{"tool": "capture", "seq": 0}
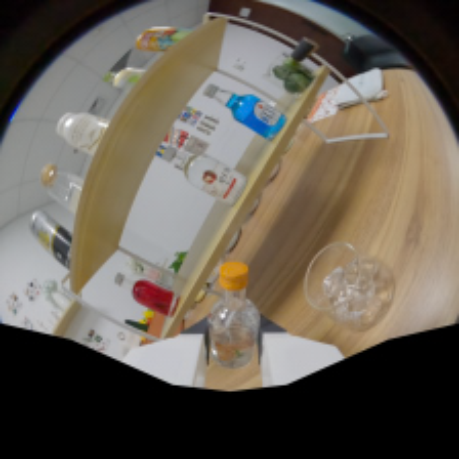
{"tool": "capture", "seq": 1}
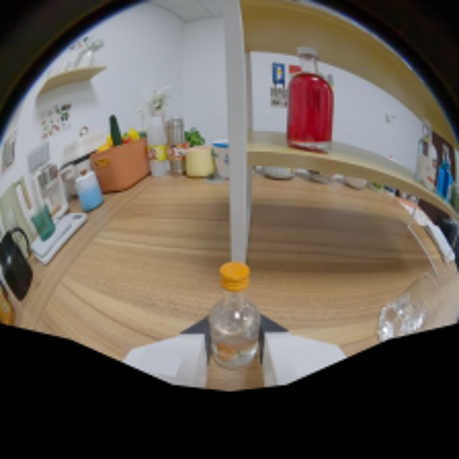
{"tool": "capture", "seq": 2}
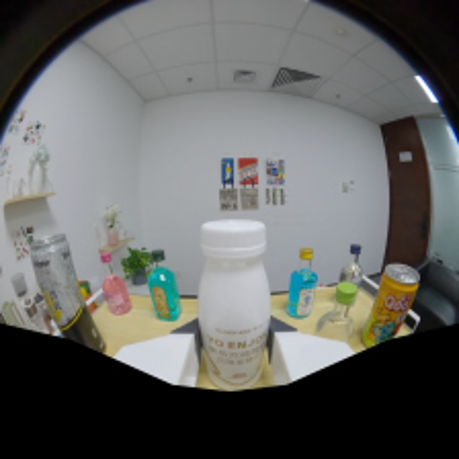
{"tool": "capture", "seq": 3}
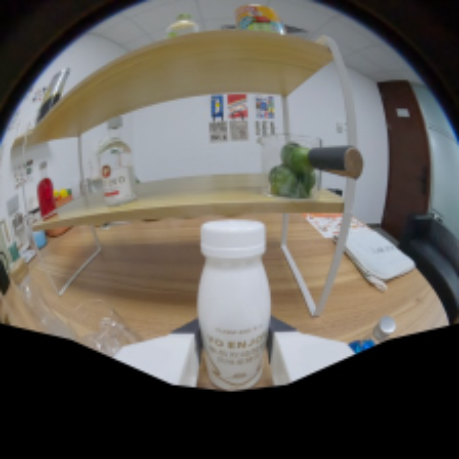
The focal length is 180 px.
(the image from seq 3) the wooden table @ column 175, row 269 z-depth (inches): 12.8
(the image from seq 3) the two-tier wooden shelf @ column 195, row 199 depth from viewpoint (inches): 6.1
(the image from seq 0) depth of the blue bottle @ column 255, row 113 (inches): 6.4
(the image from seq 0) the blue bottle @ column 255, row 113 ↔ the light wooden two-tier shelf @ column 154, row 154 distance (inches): 9.5
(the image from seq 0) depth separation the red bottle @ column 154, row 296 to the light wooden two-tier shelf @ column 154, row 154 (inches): 3.9
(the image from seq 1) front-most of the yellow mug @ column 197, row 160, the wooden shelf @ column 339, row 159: wooden shelf
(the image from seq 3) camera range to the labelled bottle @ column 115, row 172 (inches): 5.7
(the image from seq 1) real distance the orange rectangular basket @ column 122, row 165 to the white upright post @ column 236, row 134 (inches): 19.6
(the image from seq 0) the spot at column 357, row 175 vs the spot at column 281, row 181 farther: spot at column 281, row 181
